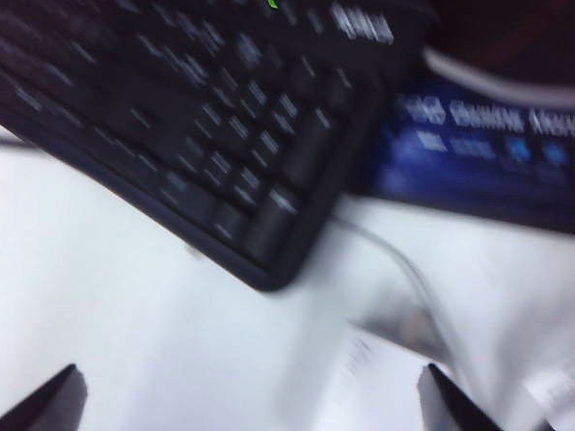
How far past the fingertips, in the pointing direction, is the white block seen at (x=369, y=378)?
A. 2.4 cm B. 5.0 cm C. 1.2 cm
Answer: B. 5.0 cm
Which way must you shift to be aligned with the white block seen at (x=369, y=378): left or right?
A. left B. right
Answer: B. right
